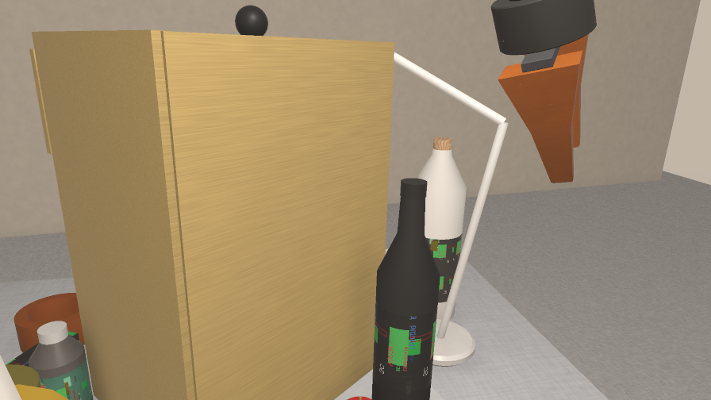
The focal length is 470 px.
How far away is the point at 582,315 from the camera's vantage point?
7.619ft

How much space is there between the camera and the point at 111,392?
578mm

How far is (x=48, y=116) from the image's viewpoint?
0.51 meters

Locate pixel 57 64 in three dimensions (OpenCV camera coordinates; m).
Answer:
(-0.293, -0.133, 0.467)

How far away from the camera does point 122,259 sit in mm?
468

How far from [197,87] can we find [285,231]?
17.4 centimetres

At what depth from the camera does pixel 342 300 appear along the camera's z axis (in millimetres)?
596

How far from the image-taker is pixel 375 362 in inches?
23.46

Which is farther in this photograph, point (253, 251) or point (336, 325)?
point (336, 325)

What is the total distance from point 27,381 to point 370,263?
0.39 meters

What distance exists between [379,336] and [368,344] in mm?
97

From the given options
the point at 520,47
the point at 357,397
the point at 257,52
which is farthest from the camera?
the point at 357,397

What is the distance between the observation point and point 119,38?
377mm

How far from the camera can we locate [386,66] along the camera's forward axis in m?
0.57

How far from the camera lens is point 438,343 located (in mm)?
728

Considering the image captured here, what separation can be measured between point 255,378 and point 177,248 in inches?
7.28

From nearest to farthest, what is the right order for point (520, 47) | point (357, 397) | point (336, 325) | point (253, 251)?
point (520, 47) < point (253, 251) < point (357, 397) < point (336, 325)

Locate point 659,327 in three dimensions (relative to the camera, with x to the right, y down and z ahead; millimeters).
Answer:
(1433, 600, 2236)

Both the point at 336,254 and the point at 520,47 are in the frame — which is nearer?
the point at 520,47

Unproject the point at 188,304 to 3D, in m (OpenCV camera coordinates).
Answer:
(-0.147, 0.092, 0.417)

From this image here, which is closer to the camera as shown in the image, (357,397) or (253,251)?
(253,251)

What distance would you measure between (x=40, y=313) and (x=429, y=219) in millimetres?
639

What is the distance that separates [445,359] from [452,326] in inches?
3.44
